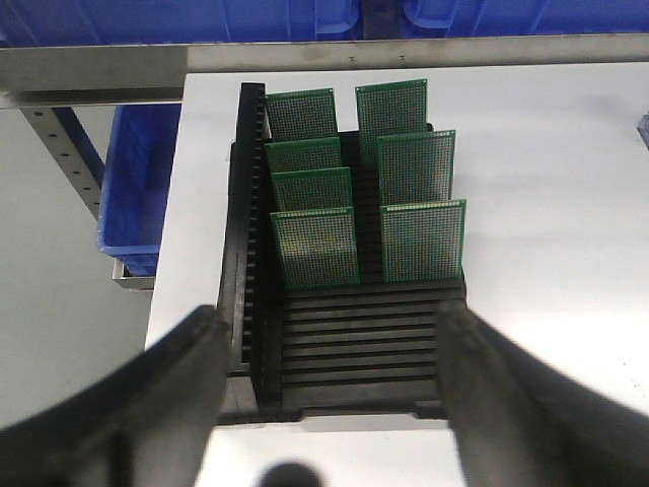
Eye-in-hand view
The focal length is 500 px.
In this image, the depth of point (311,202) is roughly 38.7 centimeters.
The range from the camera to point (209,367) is 10.2 centimeters.
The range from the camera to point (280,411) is 35.5 centimeters.
